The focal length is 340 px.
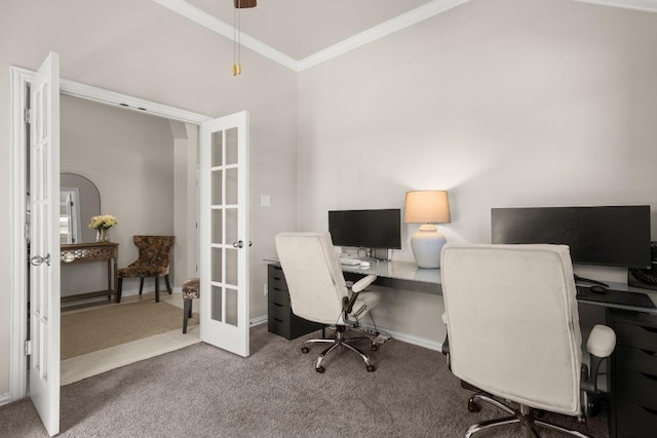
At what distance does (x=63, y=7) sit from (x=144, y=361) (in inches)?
102

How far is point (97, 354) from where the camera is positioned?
2797 mm

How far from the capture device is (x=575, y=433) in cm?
157

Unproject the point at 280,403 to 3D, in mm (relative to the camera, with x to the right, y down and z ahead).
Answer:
(-290, 1123, 2045)

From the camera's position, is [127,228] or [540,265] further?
[127,228]

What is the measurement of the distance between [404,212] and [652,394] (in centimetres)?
183

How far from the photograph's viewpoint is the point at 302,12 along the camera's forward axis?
9.65ft

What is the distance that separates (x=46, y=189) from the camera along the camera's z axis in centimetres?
178

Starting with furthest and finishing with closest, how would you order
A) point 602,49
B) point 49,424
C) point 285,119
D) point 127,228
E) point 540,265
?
point 127,228, point 285,119, point 602,49, point 49,424, point 540,265

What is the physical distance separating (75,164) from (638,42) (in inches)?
229

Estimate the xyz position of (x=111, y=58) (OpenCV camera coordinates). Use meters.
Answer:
(-1.60, -1.18, 2.48)

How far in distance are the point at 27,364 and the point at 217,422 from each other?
1.34 meters

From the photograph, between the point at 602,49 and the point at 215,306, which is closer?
the point at 602,49

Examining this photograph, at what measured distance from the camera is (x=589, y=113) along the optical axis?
2.18 m

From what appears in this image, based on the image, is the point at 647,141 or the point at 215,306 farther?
the point at 215,306

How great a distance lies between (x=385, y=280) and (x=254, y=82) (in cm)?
245

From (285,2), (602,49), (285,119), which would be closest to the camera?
(602,49)

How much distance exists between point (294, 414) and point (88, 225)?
4.24 m

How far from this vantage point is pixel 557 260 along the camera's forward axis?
1239mm

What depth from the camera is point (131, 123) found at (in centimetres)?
497

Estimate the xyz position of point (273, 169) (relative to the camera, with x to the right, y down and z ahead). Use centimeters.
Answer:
(-61, -54, 371)

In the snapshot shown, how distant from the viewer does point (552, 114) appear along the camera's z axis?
91.0 inches

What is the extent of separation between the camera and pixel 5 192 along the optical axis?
2.06 m
